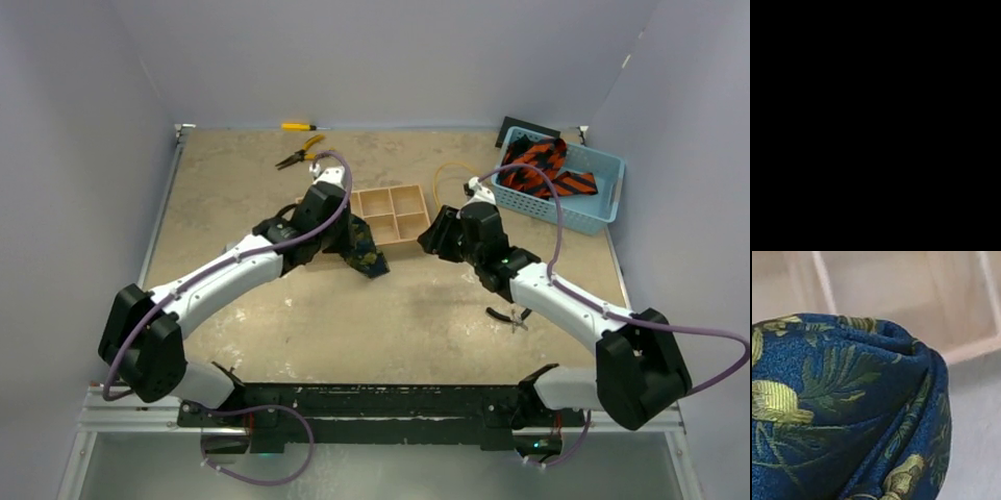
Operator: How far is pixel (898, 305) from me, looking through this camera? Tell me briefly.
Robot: Close to 0.301m.
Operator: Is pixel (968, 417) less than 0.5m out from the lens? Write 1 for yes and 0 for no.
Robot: 1
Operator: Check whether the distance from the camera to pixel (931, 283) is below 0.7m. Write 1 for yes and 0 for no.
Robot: 1
